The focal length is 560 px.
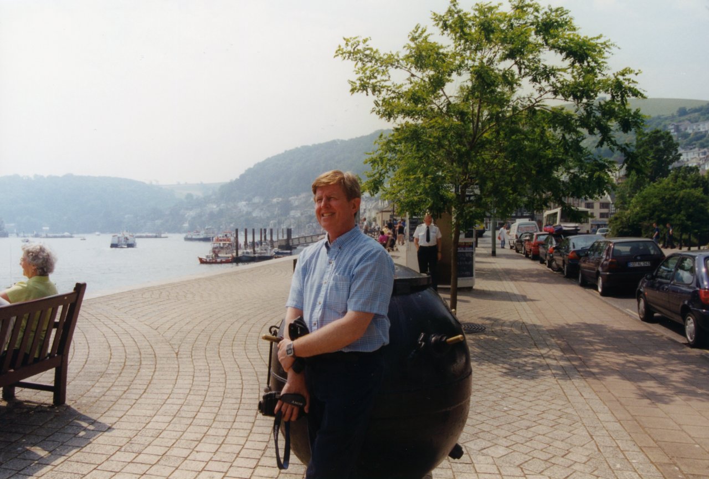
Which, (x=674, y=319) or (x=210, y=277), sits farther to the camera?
(x=210, y=277)

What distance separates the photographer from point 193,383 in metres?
5.80

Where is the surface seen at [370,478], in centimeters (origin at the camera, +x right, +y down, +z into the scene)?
(8, 122, 285)

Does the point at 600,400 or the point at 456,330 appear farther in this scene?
the point at 600,400

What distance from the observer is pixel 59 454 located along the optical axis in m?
3.98

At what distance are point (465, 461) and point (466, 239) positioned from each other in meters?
11.7

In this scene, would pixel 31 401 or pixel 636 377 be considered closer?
pixel 31 401

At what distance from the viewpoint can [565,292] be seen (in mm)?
15508

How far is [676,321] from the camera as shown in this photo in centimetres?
916

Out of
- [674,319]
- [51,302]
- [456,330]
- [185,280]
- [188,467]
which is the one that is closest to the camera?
[456,330]

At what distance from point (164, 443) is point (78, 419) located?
970mm

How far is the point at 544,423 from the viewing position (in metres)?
4.89

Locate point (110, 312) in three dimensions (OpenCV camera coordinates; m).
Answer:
(-4.13, 1.24, 9.48)

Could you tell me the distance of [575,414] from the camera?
204 inches

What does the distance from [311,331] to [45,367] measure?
139 inches

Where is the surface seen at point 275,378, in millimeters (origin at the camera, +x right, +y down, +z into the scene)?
(-442, 774, 3111)

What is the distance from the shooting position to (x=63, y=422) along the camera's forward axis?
4590 millimetres

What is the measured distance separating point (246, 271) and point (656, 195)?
48.4 m

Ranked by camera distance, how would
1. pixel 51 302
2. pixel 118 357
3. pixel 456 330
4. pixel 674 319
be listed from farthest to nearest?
pixel 674 319, pixel 118 357, pixel 51 302, pixel 456 330

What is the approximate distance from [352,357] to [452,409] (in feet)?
2.91

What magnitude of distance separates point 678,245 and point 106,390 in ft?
197

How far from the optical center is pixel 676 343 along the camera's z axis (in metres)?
8.73

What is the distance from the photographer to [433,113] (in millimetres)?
9609
